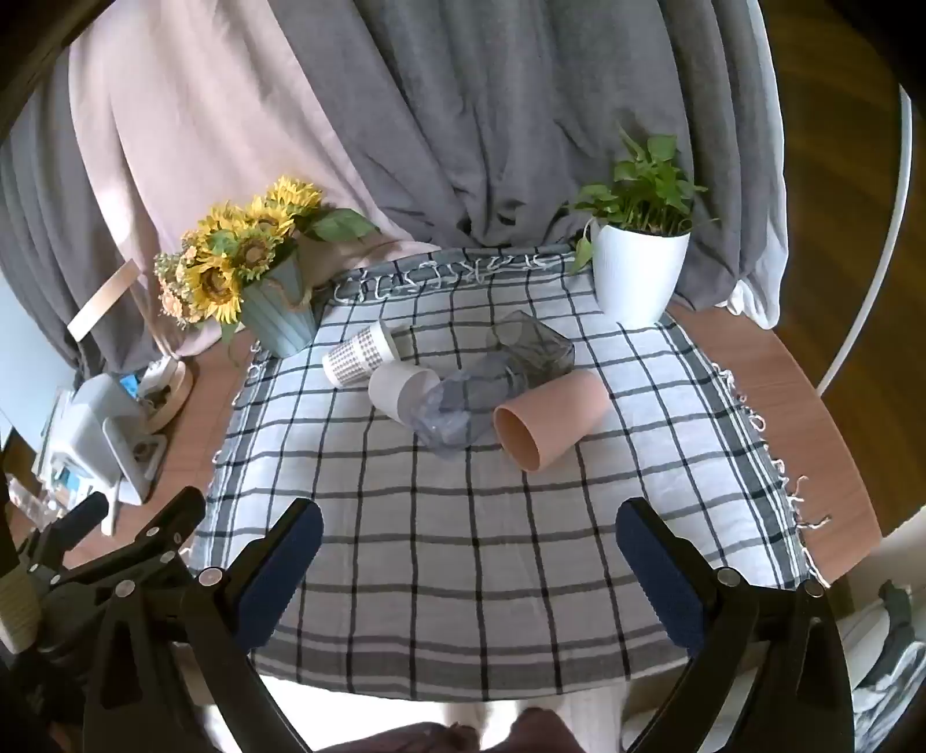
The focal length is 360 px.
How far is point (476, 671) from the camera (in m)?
0.231
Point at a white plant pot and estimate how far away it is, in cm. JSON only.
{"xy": [637, 273], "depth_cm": 39.9}
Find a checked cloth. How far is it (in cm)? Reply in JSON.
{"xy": [463, 551], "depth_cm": 30.8}
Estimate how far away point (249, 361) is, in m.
0.567
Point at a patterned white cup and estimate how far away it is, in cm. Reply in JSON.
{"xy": [359, 354], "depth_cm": 43.3}
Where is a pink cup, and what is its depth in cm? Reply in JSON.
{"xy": [550, 420], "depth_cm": 31.3}
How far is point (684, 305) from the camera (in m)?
0.493
